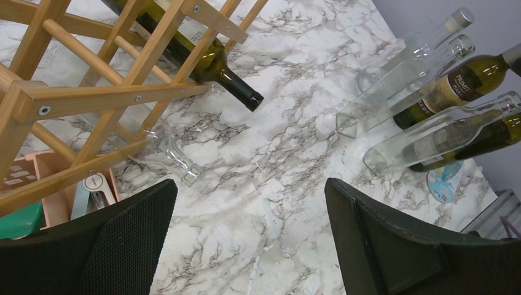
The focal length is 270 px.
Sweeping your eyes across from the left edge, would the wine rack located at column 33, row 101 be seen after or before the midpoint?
Before
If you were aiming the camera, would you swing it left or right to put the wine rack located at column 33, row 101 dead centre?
Left
